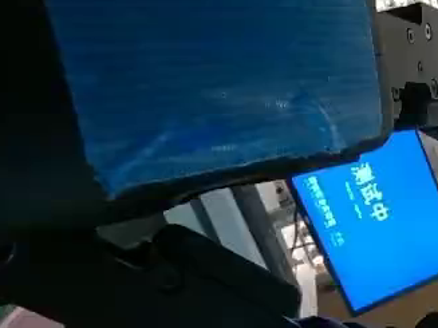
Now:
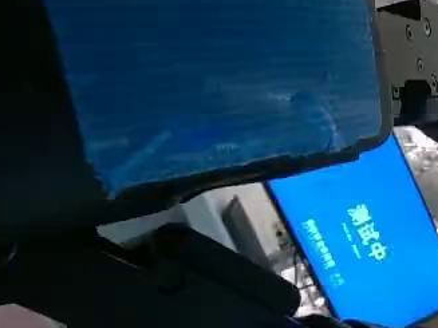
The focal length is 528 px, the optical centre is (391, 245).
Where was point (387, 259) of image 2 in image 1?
[389, 220]
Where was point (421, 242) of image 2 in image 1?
[424, 205]
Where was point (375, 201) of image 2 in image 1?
[380, 161]
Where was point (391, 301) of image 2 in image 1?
[392, 263]
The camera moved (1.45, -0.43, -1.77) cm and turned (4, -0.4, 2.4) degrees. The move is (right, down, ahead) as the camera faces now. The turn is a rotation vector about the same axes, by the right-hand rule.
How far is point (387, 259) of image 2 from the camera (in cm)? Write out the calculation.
Same point in image 1: (389, 220)
Lens distortion: small
Corrected for the turn = (389, 220) rotated by (-4, 0.4, -2.4) degrees = (392, 257)
Disparity in x = 392 - 387 = 5 px, too small to triangulate
Estimated depth ≈ 142.2 cm
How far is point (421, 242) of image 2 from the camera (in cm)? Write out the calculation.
Same point in image 1: (424, 205)
Lens distortion: small
Corrected for the turn = (424, 205) rotated by (-4, 0.4, -2.4) degrees = (427, 240)
Disparity in x = 427 - 421 = 6 px, too small to triangulate
Estimated depth ≈ 143.9 cm
